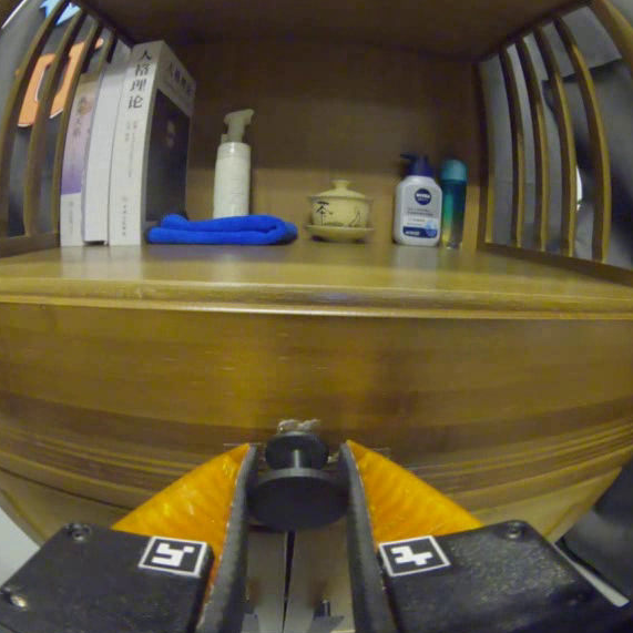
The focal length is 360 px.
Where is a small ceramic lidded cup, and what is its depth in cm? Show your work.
Pixel: (340, 208)
Endpoints: (310, 211), (369, 211)
Size in the image = 369 - 310 = 59 px
True size ~ 6.7 cm
Distance from the camera = focal length * true size / size in the image = 360 * 6.7 / 59 = 40.9 cm
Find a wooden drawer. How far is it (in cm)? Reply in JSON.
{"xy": [294, 378], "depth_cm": 13.9}
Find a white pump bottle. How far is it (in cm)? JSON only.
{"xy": [232, 170], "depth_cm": 40.5}
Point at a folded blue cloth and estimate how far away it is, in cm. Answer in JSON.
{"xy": [221, 231], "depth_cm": 33.1}
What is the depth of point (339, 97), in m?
0.417
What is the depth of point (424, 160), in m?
0.414
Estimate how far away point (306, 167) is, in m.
0.444
